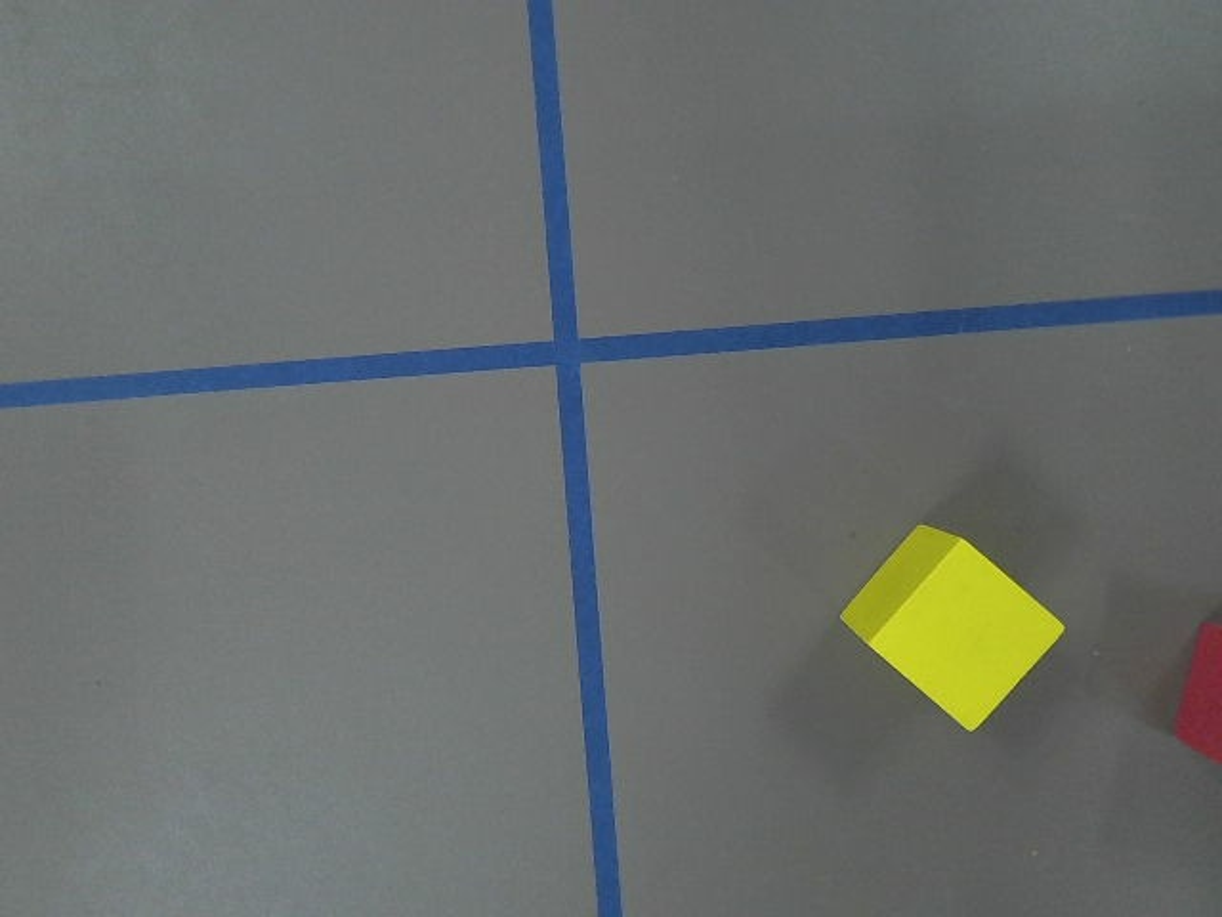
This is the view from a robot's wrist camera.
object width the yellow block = 6.5 cm.
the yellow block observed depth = 31.5 cm.
